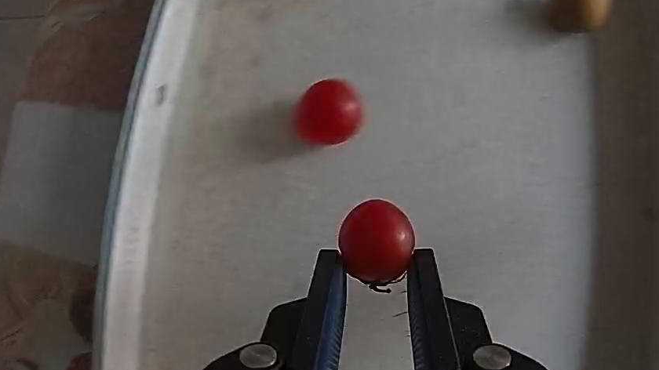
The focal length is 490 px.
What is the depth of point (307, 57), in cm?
18.4
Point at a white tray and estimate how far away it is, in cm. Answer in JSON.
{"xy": [549, 161], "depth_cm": 18.1}
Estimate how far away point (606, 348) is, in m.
0.164
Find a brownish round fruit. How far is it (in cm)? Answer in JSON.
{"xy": [579, 5], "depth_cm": 18.1}
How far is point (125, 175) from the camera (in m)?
0.140
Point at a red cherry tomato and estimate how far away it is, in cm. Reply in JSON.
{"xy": [374, 235], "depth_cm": 11.5}
